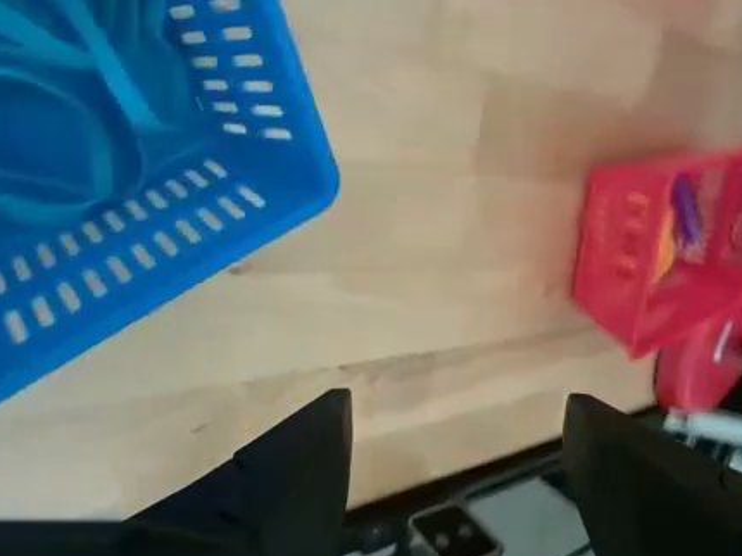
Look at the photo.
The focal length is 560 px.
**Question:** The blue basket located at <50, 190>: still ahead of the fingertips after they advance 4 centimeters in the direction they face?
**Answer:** yep

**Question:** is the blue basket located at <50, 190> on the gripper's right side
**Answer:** nope

